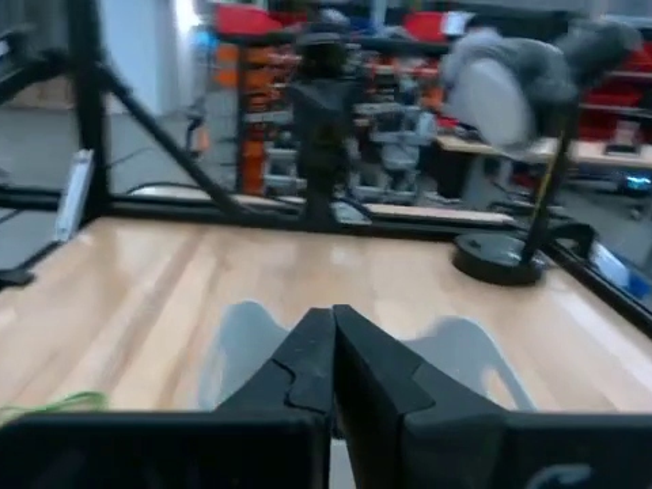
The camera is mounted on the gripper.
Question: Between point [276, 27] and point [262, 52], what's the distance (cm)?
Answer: 14.8 centimetres

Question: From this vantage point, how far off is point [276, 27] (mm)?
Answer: 2394 millimetres

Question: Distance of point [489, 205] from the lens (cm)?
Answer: 340.8 centimetres

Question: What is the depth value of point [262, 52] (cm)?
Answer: 240.9 centimetres

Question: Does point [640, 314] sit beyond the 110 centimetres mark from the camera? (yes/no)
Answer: No

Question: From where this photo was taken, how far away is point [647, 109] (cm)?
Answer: 344.0 centimetres

